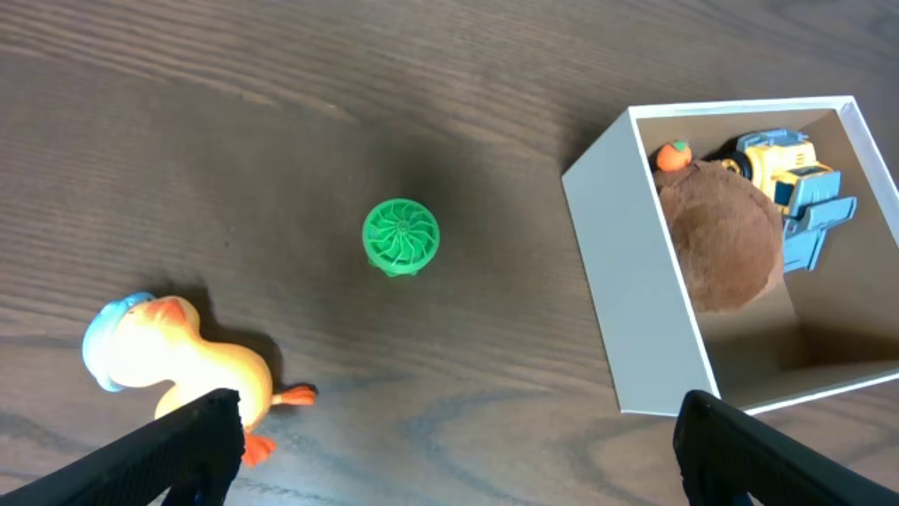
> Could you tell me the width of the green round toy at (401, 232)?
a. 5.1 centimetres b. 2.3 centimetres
a. 5.1 centimetres
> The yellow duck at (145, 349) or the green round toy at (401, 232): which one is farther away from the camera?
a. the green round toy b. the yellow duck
a. the green round toy
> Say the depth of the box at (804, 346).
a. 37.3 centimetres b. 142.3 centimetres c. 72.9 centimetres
a. 37.3 centimetres
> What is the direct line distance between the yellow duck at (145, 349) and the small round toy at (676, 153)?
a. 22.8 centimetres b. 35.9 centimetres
b. 35.9 centimetres
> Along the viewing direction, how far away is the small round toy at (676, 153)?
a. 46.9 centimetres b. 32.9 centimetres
b. 32.9 centimetres
